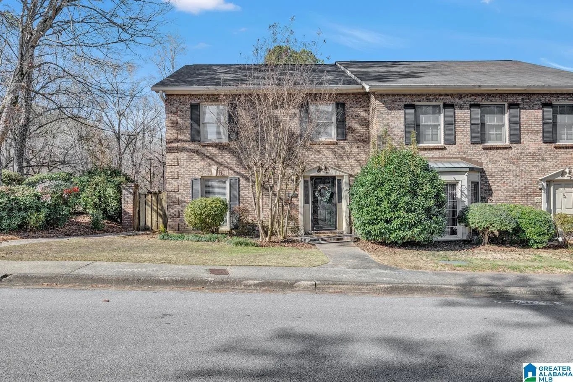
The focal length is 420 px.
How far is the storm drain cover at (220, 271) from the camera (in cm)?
814.8
